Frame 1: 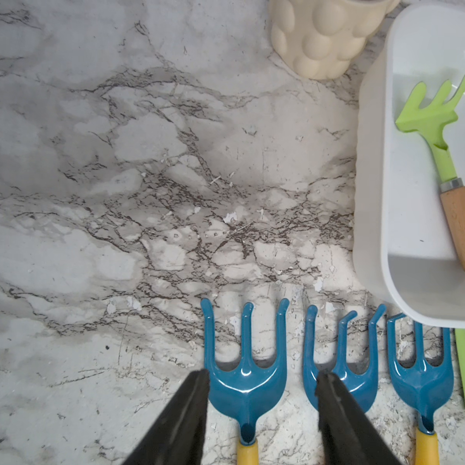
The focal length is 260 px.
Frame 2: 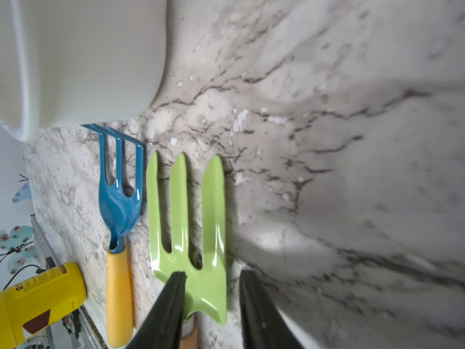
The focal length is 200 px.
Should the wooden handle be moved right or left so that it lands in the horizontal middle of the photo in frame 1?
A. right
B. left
B
